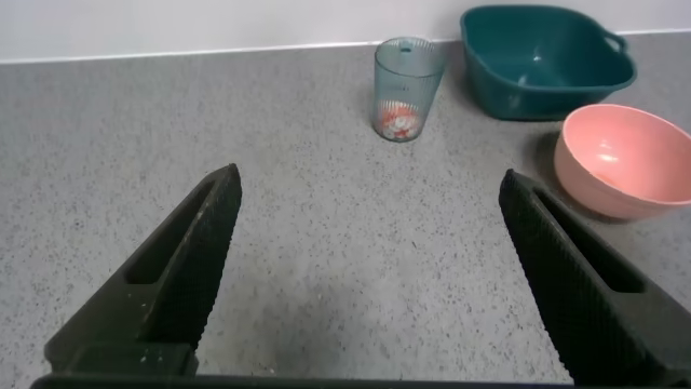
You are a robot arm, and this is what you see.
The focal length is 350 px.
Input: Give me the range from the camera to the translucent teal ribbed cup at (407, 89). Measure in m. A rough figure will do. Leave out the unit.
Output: 0.40
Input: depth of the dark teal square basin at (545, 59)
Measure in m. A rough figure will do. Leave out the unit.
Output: 0.57
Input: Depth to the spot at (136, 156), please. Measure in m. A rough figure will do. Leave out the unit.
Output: 0.45
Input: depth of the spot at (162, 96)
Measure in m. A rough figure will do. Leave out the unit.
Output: 0.53
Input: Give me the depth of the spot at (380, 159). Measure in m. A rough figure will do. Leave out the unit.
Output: 0.46
